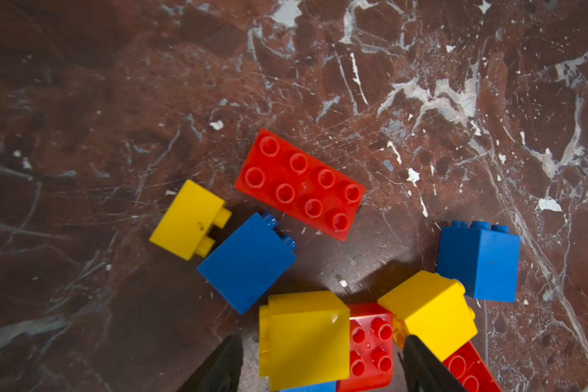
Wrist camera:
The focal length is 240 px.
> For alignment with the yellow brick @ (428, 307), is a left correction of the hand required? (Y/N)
N
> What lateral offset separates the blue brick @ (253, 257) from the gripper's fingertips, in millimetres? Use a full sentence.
Relative to the jaws, the side-to-side position of the blue brick @ (253, 257) is 34 mm left.
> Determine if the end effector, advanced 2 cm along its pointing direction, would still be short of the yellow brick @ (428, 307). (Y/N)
Y
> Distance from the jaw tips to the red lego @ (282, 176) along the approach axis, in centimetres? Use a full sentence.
Along where the gripper points, the separation between its tips and the red lego @ (282, 176) is 5.8 cm.
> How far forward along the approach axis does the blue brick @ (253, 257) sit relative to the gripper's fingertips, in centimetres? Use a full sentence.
Only counting the approach direction, the blue brick @ (253, 257) is forward of the fingertip plane by 4.0 cm.
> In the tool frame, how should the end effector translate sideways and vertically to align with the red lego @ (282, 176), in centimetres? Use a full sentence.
To center the red lego @ (282, 176) on the tool axis, the gripper moves 1.9 cm left and 4.7 cm up.
